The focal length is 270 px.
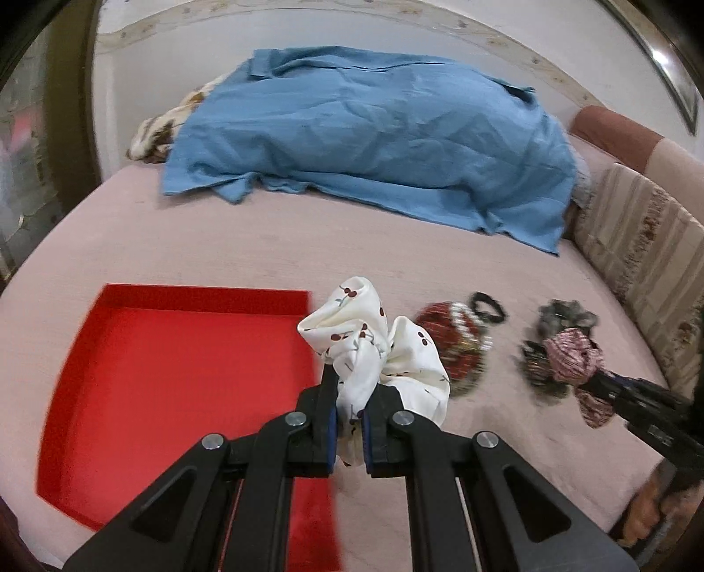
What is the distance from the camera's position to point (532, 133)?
17.62 inches

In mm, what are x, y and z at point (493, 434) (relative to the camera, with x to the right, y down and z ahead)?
(43, 41, 65)

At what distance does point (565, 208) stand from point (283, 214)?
0.688 meters

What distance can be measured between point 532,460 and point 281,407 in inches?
9.74

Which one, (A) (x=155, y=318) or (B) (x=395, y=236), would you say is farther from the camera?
(B) (x=395, y=236)

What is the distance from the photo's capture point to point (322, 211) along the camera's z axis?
457 mm

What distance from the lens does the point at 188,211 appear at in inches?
15.43

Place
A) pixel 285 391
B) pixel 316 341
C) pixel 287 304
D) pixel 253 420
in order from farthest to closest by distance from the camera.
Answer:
pixel 287 304
pixel 285 391
pixel 253 420
pixel 316 341

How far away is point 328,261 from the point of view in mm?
355

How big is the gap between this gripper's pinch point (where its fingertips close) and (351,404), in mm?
43

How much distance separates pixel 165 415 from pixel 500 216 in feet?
2.343

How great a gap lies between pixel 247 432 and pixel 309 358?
0.088 meters

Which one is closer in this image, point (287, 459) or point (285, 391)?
point (287, 459)

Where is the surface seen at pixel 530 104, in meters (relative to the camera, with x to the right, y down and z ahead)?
(0.543, -0.574, 0.520)

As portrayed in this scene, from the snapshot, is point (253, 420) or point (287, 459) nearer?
point (287, 459)

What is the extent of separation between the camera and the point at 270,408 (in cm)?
19.8

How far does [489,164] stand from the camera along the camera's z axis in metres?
0.480

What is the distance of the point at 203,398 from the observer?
0.619 ft

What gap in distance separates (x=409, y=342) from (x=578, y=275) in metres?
0.648

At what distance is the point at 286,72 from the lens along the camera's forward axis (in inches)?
21.39

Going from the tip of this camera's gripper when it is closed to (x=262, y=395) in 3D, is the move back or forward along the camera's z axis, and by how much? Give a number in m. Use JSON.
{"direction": "forward", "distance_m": 0.075}

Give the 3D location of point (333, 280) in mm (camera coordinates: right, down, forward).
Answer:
(-20, -18, 329)

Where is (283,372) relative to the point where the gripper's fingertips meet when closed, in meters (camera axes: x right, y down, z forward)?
(-0.058, 0.033, 0.094)

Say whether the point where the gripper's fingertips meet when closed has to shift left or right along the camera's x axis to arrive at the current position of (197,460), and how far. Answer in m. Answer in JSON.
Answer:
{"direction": "left", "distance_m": 0.041}

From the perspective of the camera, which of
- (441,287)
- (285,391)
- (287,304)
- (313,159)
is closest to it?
(285,391)

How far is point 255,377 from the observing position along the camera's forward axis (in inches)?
8.48

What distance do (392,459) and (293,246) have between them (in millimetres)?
335
